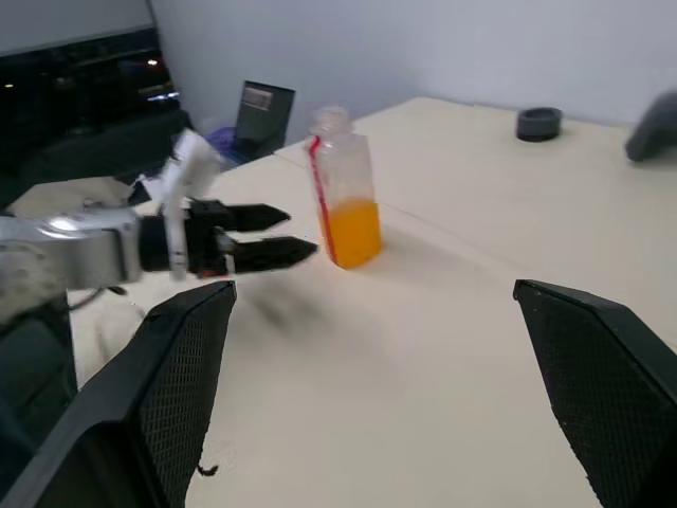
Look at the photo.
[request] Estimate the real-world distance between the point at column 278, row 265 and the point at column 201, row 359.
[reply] I'd say 27 cm.
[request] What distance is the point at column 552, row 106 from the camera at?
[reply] The depth is 64 cm.
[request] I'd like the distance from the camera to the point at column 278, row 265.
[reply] About 35 cm from the camera.
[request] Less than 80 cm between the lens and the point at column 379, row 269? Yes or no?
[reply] Yes.
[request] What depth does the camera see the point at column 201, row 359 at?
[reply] Looks like 8 cm.
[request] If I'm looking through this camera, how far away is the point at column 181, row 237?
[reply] Looks like 31 cm.
